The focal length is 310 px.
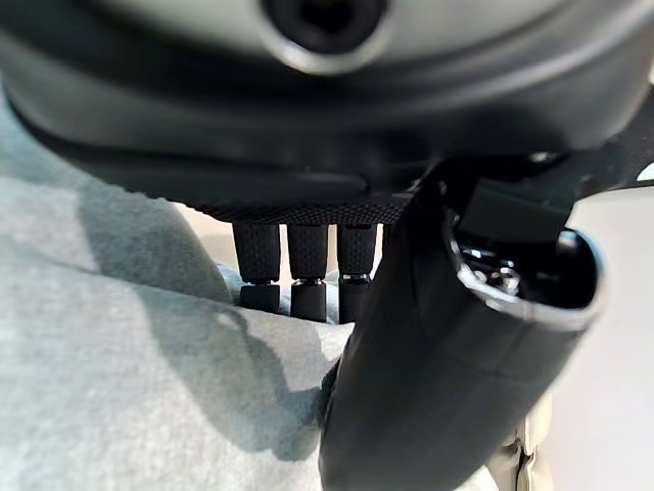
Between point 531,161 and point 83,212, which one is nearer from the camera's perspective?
point 531,161

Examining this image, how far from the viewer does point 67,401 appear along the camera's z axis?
0.07 m

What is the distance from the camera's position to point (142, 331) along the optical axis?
8.5 centimetres

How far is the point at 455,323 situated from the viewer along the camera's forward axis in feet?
0.23

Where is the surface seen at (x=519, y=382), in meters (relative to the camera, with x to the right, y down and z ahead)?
(0.042, 0.030, 0.074)

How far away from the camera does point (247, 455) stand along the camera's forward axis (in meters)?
0.09

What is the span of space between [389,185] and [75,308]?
81 millimetres

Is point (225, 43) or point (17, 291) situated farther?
point (17, 291)

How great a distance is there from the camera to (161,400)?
8.3cm

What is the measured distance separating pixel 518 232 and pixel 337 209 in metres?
0.05

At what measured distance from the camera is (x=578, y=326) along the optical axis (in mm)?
62

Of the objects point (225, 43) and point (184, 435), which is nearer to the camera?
point (225, 43)

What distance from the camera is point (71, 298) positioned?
0.07 m

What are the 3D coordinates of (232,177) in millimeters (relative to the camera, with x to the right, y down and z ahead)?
(-24, -18, 69)

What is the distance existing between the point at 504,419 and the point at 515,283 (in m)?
0.04

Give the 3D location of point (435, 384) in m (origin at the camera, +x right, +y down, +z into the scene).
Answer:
(0.024, 0.032, 0.078)

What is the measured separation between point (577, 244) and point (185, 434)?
11.0cm

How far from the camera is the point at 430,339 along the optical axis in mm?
75

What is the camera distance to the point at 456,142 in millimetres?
63

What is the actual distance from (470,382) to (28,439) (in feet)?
0.32

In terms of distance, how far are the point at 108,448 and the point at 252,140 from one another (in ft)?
0.26
